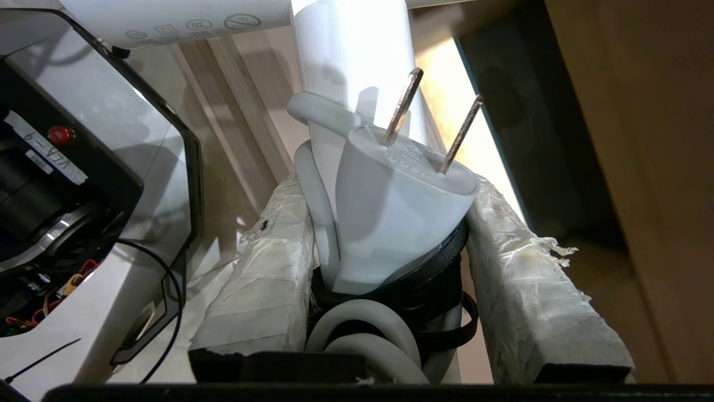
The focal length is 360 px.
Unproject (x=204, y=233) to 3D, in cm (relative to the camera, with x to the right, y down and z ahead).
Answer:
(-24.1, 4.7, 56.1)

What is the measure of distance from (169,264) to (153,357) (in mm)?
153

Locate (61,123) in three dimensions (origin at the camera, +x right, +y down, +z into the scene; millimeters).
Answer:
(-407, -110, 488)

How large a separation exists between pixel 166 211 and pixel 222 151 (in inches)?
4.89

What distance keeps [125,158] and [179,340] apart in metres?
0.29

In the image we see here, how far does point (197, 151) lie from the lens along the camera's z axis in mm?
545

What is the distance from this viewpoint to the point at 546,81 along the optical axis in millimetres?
575

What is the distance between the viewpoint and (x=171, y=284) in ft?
1.76

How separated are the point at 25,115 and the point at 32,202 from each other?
0.12 metres

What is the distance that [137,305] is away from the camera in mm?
510

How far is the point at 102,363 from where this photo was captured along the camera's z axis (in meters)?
0.49

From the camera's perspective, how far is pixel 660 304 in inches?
21.52

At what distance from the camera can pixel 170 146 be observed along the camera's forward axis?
52.0 centimetres

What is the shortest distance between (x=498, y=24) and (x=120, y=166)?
610 mm

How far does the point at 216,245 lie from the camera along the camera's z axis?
56.2 cm

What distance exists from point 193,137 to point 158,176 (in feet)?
0.25

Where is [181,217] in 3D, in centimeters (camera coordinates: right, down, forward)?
(-26.1, 2.1, 52.6)

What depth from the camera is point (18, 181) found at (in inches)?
18.74
